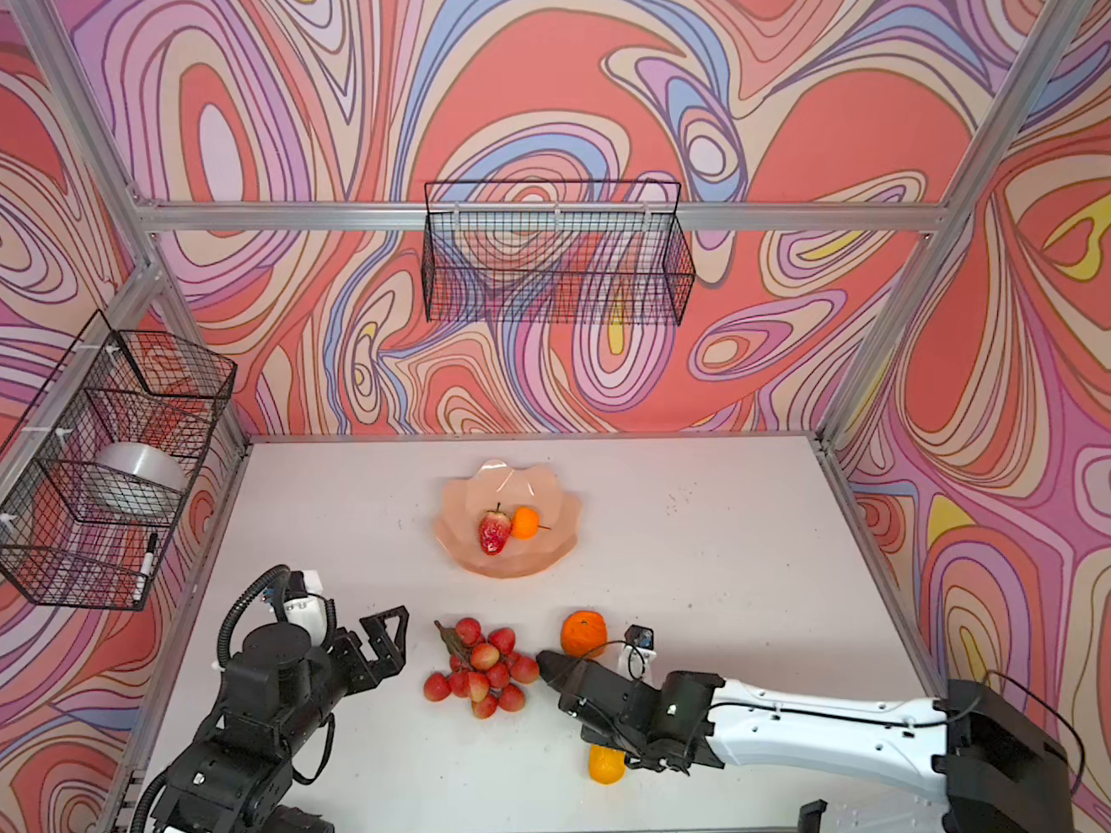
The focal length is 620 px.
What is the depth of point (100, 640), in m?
0.85
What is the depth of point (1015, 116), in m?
0.81
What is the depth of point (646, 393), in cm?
121.0
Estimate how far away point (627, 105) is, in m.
0.84
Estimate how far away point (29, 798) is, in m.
0.72
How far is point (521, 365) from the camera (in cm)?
116.0
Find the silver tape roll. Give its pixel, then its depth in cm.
(137, 476), 71.6 cm
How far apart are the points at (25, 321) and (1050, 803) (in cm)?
107.9
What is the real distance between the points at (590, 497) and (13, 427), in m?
0.82
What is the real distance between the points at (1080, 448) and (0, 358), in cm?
123.5
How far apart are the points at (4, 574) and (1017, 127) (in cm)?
134.3
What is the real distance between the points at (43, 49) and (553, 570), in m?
0.95
